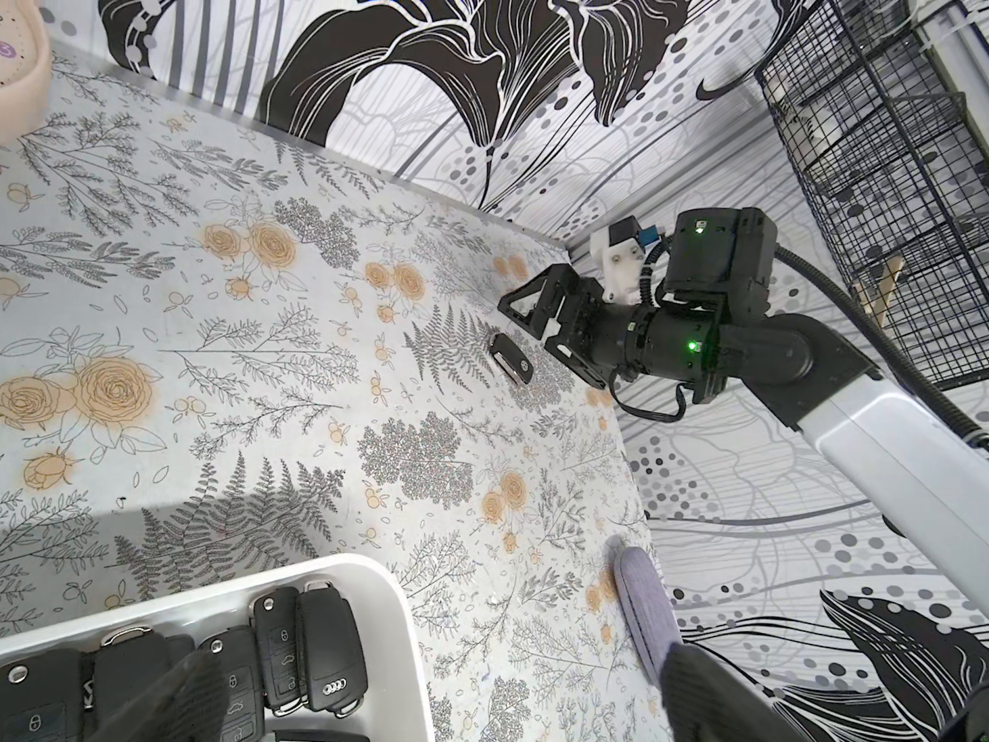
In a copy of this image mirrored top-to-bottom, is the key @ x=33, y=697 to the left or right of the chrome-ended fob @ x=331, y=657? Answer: left
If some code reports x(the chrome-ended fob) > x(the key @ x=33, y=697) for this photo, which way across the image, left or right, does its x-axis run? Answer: right
